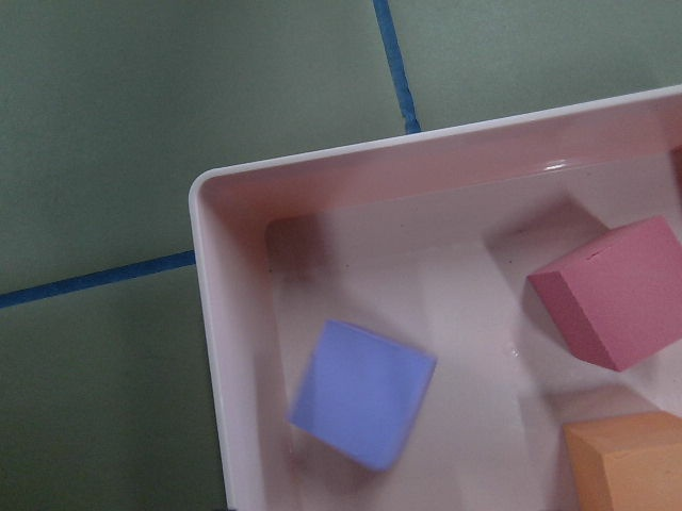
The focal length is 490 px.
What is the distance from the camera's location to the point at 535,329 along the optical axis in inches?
12.67

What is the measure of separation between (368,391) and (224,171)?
14.5 centimetres

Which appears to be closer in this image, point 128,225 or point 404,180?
point 404,180

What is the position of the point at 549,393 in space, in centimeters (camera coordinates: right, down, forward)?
(13.3, 9.0, 31.8)

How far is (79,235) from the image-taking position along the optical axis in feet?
1.189

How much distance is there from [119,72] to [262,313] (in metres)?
0.217

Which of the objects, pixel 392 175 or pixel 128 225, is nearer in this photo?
pixel 392 175

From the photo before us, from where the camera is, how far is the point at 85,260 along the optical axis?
0.360m

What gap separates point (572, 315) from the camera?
280 mm

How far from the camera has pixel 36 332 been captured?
1.179 feet

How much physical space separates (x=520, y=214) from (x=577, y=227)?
0.037 metres

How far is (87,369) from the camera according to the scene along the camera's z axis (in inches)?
13.90

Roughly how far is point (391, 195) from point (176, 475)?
0.243 meters

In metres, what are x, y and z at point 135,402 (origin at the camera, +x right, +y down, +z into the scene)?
(-0.146, 0.105, 0.347)

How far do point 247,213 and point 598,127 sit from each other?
0.677 feet

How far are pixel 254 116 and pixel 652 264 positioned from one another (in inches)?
10.59

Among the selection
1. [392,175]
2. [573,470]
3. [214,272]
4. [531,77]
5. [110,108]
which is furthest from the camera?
[110,108]

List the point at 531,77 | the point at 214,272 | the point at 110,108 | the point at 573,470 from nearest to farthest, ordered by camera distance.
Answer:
the point at 214,272 → the point at 573,470 → the point at 531,77 → the point at 110,108

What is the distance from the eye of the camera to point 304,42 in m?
0.358

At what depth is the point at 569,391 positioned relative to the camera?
12.46 inches

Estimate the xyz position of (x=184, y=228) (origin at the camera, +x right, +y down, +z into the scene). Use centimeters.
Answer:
(-11.3, -1.8, 35.5)

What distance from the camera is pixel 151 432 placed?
0.344 m

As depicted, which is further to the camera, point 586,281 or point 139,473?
point 139,473
